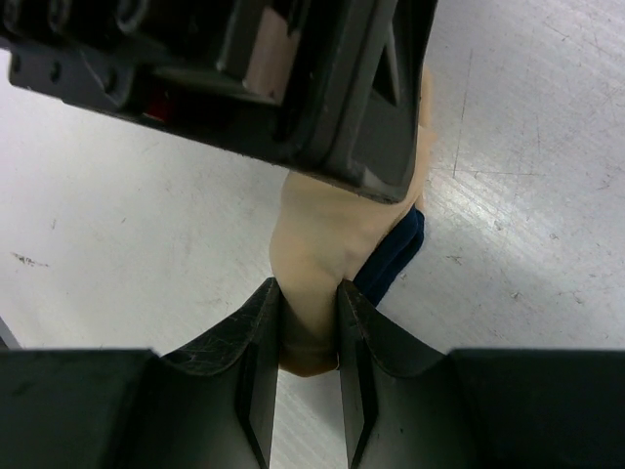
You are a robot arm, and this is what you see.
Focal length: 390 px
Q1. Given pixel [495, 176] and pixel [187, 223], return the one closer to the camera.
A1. pixel [495, 176]

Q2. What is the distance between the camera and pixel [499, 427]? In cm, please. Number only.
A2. 3.0

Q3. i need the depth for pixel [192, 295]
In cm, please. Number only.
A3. 17.9

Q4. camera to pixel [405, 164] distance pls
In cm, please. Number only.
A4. 11.4

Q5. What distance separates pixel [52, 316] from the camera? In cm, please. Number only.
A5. 20.9

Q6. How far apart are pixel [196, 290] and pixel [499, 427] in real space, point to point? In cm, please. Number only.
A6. 16.4

